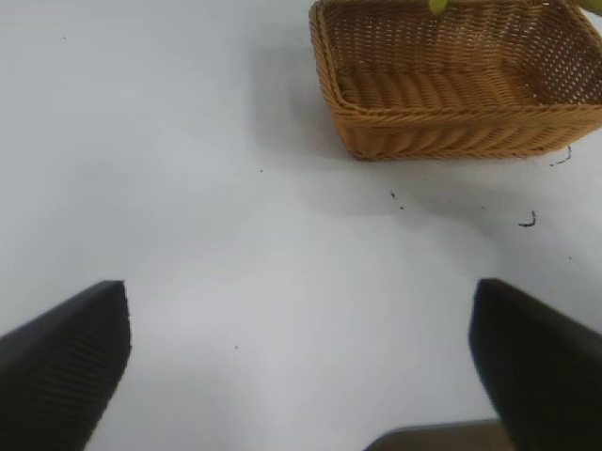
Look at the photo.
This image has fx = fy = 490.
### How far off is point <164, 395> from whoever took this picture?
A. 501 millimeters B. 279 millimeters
B

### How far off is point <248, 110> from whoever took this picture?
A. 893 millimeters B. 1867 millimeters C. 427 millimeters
C

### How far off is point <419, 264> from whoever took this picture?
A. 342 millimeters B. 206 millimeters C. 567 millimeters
A

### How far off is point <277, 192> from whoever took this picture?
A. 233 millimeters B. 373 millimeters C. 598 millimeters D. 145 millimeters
B

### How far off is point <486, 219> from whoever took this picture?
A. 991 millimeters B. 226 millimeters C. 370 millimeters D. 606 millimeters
C

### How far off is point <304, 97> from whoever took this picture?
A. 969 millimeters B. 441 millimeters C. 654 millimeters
B

